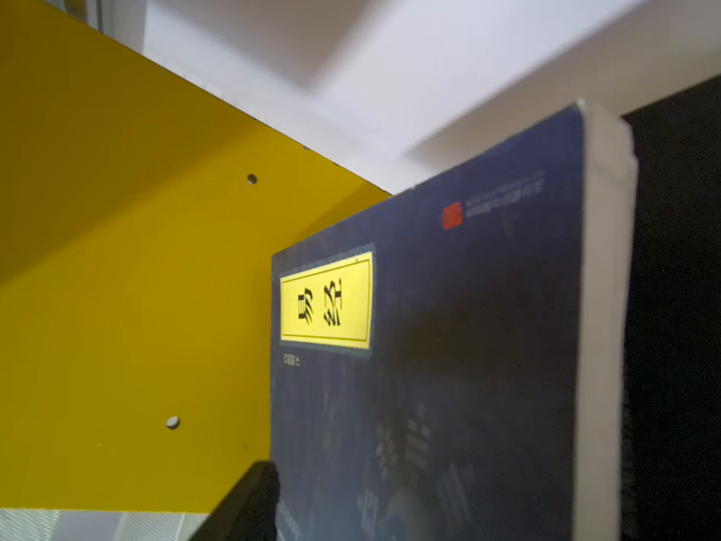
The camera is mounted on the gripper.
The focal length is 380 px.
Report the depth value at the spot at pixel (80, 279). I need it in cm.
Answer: 18.7 cm
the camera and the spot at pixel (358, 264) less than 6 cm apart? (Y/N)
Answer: N
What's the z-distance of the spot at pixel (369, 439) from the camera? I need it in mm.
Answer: 105 mm
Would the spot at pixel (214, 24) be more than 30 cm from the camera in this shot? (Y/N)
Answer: N
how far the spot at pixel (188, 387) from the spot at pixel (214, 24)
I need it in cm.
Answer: 19.2 cm
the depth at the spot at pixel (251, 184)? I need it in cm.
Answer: 23.1 cm
